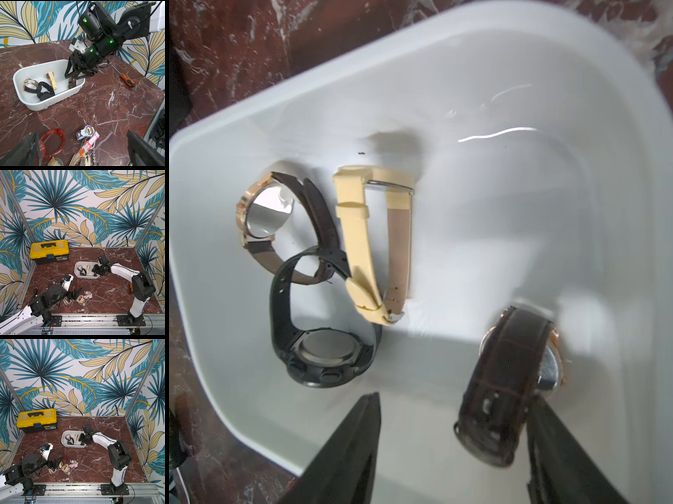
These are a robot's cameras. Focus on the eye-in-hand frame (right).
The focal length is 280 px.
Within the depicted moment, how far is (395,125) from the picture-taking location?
13.5 centimetres

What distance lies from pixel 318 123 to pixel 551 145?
4.05 inches

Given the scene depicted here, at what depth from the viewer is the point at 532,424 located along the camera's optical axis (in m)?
0.087

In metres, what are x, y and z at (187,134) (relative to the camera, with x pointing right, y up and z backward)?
(-0.112, 0.053, -0.148)

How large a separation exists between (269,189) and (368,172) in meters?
0.093

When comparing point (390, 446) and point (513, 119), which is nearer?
point (513, 119)

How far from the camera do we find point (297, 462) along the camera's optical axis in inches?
5.87

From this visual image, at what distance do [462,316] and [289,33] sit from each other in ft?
0.662

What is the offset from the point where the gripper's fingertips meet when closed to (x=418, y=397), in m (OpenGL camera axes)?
(-0.011, -0.032, -0.077)

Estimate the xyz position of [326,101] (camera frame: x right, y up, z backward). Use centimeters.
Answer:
(-3.5, 5.3, -11.0)

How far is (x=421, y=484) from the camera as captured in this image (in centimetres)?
12.4

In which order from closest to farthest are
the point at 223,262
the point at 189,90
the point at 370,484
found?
the point at 370,484 → the point at 223,262 → the point at 189,90

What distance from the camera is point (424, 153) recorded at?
14.6 cm

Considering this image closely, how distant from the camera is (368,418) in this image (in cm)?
8.8

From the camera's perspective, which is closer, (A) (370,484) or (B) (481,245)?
(A) (370,484)

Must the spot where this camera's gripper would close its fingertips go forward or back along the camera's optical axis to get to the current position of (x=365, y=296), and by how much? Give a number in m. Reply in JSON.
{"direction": "forward", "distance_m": 0.046}

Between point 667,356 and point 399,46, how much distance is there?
0.320 feet

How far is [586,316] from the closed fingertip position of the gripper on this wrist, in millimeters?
72

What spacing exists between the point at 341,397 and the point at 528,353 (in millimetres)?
137

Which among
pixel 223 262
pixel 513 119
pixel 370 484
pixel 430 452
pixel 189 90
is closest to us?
pixel 370 484

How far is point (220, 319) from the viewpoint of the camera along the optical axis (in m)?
0.201

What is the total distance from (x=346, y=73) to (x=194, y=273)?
0.545ft

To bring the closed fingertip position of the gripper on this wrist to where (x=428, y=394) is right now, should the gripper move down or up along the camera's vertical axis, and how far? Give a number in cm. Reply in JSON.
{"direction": "down", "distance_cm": 3.1}

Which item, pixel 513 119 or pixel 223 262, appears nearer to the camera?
pixel 513 119

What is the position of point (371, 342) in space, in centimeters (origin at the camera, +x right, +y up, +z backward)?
(-3.2, -5.7, -19.5)

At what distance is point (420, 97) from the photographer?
0.106m

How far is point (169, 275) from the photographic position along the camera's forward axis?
37.0 centimetres
